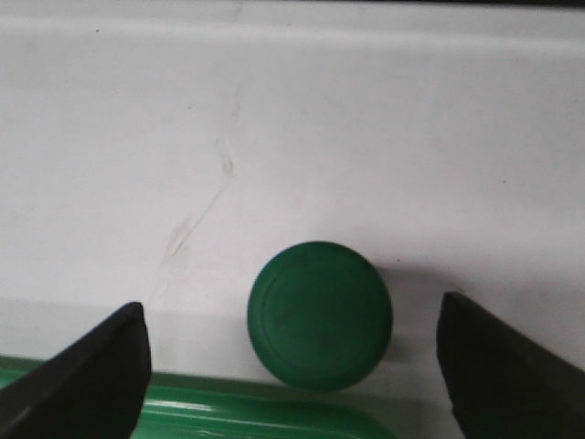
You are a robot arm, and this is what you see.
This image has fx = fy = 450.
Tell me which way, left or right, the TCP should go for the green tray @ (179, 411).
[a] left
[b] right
a
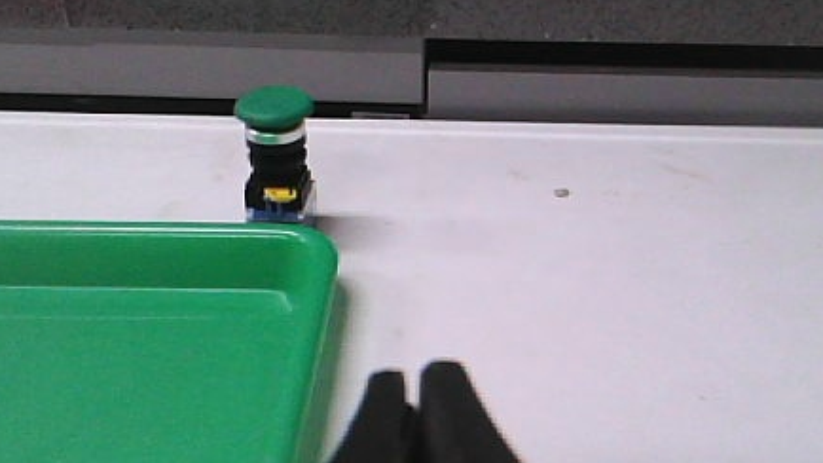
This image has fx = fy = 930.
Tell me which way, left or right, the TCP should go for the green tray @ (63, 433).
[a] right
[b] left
b
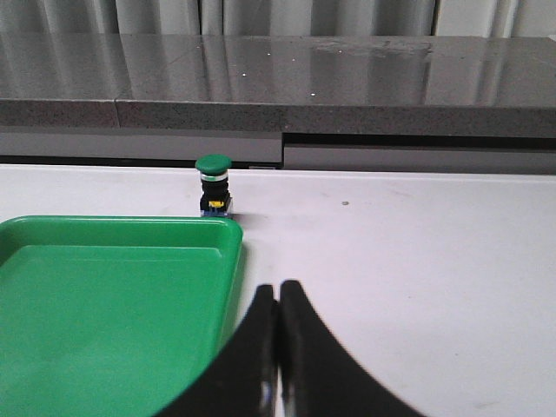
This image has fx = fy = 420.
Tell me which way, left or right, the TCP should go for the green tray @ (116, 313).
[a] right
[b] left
b
